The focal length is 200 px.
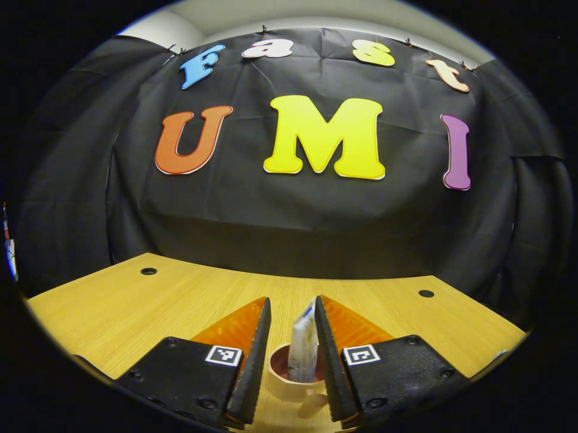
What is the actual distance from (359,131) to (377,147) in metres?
0.078

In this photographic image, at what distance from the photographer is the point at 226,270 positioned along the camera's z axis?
0.565 metres

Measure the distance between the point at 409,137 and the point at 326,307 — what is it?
64.4 centimetres

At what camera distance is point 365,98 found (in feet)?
1.632

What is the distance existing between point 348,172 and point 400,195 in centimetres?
18.3

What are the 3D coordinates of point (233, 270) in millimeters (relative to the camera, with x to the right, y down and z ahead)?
(-179, 194, 575)

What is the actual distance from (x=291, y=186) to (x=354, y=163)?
198mm

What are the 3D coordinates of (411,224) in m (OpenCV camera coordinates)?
(0.390, 0.027, 0.525)

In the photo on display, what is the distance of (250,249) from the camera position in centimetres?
56.4

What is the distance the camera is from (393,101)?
49.3 centimetres

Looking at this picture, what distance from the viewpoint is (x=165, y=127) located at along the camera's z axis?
54.8cm

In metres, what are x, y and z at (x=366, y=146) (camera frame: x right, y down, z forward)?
(0.231, -0.241, 0.509)

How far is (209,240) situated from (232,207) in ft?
0.462

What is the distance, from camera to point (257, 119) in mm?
528

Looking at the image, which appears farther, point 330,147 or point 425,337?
point 330,147

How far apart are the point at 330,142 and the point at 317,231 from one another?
300 millimetres

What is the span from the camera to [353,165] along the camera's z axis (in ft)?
1.693

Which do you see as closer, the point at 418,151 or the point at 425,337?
the point at 425,337

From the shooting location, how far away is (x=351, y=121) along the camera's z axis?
506 mm

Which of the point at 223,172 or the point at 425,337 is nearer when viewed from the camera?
the point at 425,337

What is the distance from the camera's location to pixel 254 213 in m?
0.548
